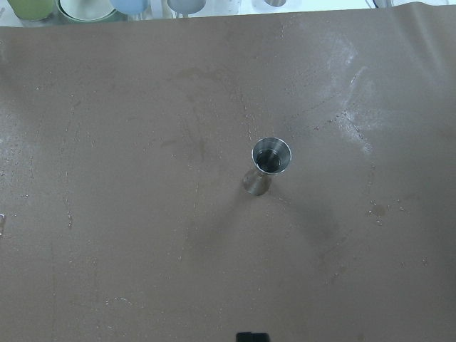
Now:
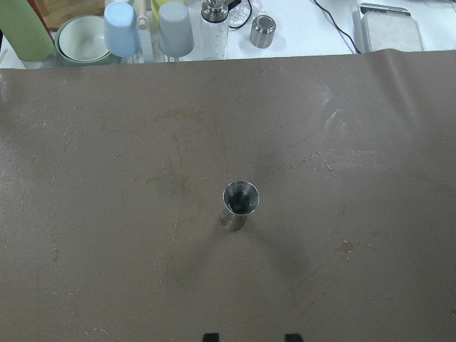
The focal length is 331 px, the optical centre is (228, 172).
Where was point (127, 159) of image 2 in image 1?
[140, 122]
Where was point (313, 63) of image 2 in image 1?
[335, 17]
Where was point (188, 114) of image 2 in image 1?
[204, 73]
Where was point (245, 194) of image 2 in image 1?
[274, 153]
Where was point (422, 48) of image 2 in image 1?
[447, 2]
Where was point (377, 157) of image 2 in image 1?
[406, 116]
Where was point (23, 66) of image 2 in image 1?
[22, 25]
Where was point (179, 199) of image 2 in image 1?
[198, 162]
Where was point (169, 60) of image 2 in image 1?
[179, 16]
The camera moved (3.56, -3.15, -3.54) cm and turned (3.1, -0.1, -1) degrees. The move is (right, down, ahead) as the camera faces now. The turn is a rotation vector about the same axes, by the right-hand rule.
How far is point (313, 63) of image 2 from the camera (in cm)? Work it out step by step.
Match in image 1: (335, 17)
Lens distortion: small
With the camera's turn undone = (335, 17) rotated by (-3.1, 0.1, 1) degrees = (336, 40)
Parallax in x = 336 - 313 = 23 px
Pixels from centre = 336 - 228 = 108 px
Depth = (focal length * move right - pixels from centre * move ahead) / parallax = (331 * 3.56 - 108 * (-3.54)) / 23 = (1178.36 - (-382.32)) / 23 = 1560.68 / 23 = 67.9 cm
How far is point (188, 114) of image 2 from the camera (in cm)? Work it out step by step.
Match in image 1: (204, 73)
Lens distortion: small
With the camera's turn undone = (204, 73) rotated by (-3.1, 0.1, 1) degrees = (206, 92)
Parallax in y = 92 - 114 = -22 px
Pixels from centre = 92 - 172 = -80 px
Depth = (focal length * move down - pixels from centre * move ahead) / parallax = (331 * (-3.15) - (-80) * (-3.54)) / (-22) = (-1042.65 - 283.2) / (-22) = -1325.85 / (-22) = 60.3 cm
